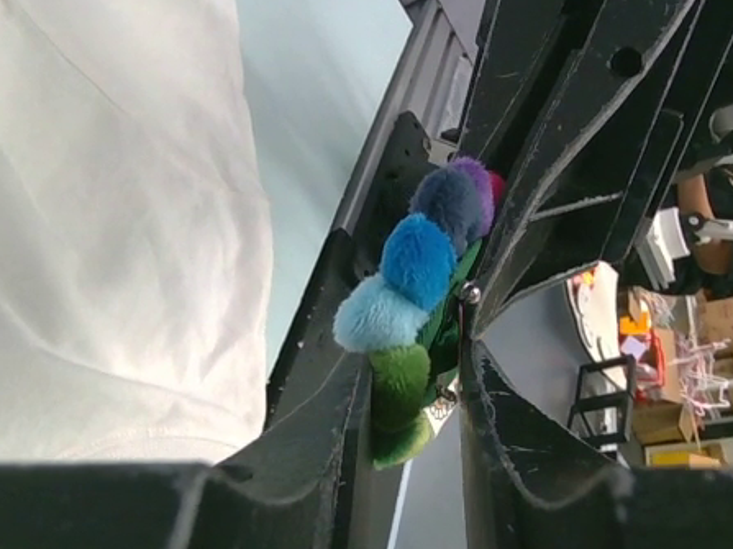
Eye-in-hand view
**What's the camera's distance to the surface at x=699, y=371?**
3.979 metres.

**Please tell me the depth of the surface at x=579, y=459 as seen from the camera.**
0.078 metres.

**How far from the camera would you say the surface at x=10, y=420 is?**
0.239 metres.

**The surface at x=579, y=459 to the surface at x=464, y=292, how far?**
0.066 metres.

